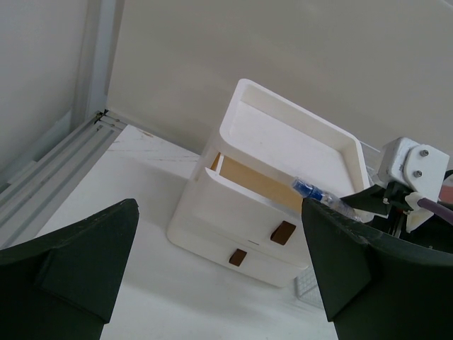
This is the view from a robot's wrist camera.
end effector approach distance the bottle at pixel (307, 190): 12.5 centimetres
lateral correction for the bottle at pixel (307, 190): right
